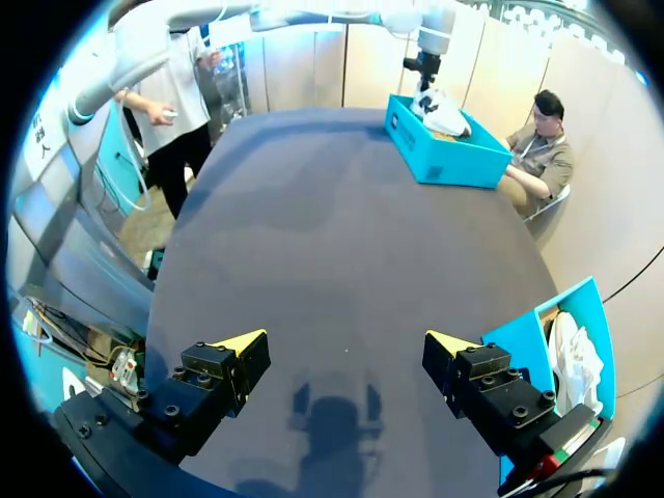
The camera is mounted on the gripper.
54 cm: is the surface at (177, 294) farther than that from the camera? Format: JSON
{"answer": false}
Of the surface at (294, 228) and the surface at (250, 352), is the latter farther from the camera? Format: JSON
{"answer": false}
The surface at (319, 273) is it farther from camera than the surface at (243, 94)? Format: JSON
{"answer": false}
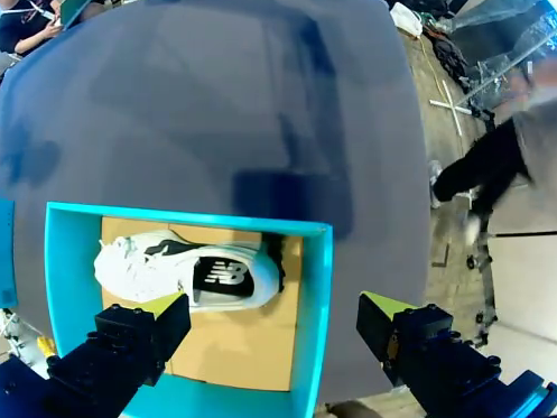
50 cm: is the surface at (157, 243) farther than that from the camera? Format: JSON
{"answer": false}
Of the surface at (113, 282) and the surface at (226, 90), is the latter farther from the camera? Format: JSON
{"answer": true}
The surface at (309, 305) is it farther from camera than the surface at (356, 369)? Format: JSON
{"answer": false}
